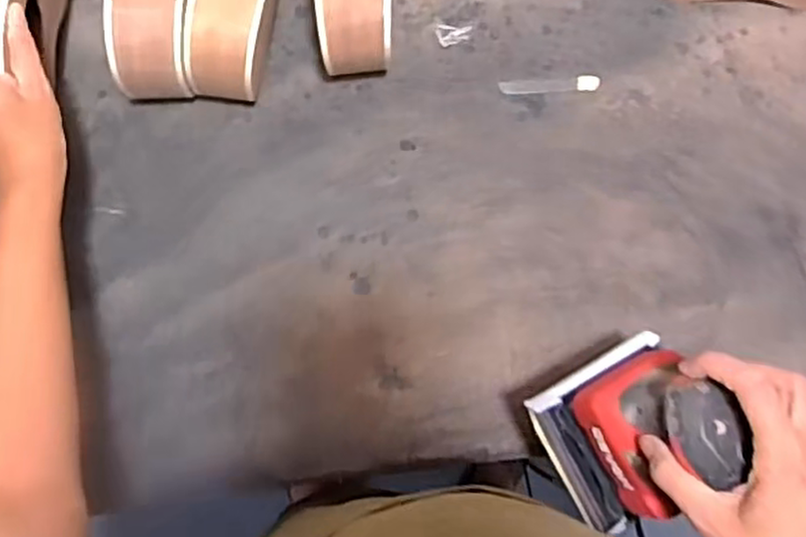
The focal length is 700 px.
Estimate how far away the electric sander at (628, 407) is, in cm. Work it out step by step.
Endpoints: (565, 489), (732, 395)
Physical span ≈ 13.0 cm
Apparent span = √((732 − 565)² + (489 − 395)²) = 192 px
Depth = focal length × physical span / apparent span = 700 × 13.0 / 192 = 47.4 cm
